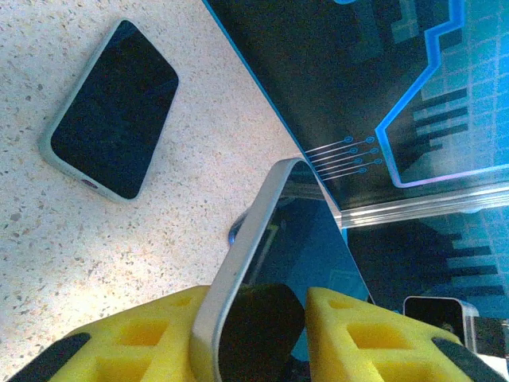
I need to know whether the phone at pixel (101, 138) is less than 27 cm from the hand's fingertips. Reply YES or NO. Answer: YES
